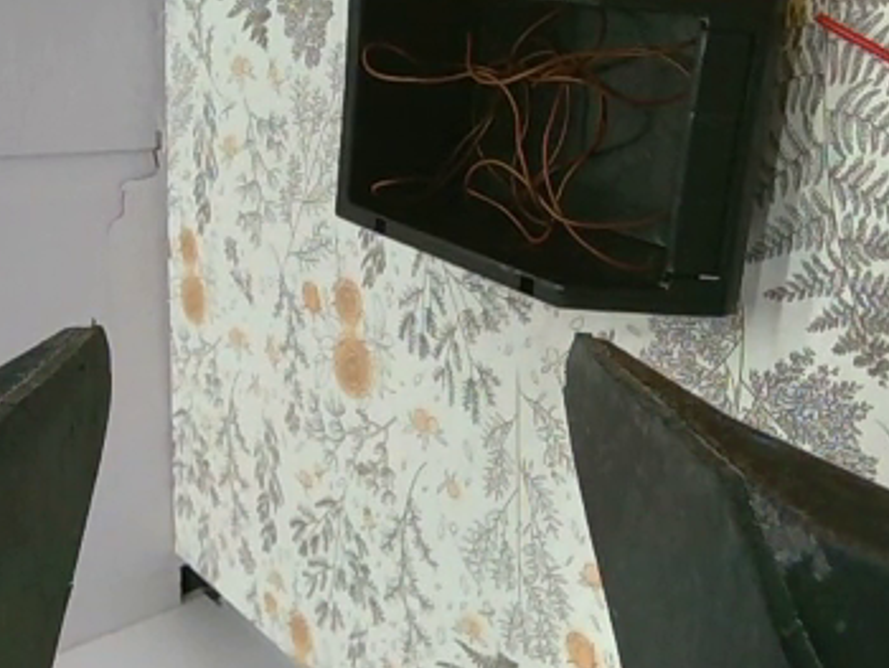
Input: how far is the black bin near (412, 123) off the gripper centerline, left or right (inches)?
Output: 1.2 in to the right.
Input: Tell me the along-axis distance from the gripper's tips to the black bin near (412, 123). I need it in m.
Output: Roughly 0.262 m.
